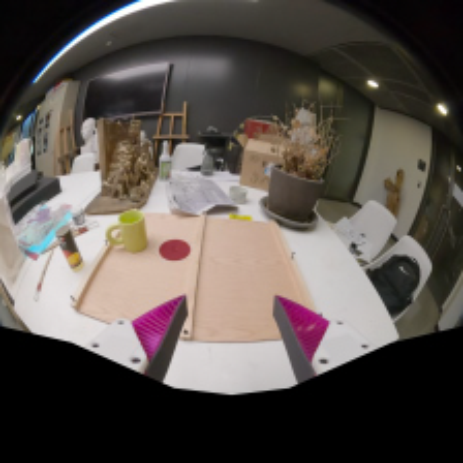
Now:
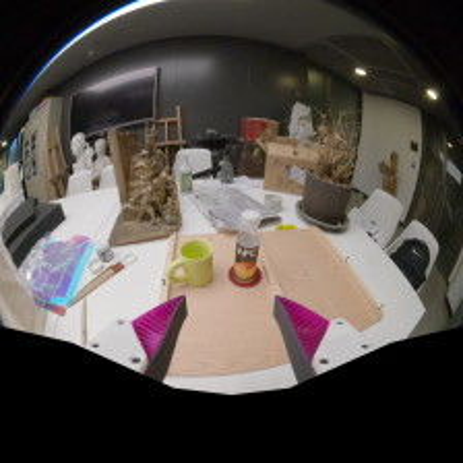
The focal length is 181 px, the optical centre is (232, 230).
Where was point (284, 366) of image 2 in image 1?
hidden
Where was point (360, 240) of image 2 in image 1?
[325, 242]
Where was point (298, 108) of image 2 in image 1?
[302, 114]
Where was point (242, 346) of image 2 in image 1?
[140, 306]
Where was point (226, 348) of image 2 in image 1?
[126, 303]
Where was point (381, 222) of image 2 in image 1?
[371, 235]
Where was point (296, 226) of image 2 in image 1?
[252, 218]
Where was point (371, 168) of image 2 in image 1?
[375, 184]
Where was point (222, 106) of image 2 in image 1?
[227, 106]
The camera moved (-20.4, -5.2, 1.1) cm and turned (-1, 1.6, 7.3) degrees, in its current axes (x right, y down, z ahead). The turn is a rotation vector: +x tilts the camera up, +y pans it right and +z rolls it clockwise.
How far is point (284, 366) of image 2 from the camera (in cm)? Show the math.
In image 1: hidden, so can't triangulate
Depth ~ 26.6 cm
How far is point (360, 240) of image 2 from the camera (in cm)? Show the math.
In image 1: (325, 242)
Lens distortion: too large to triangulate
Depth ~ 63.9 cm
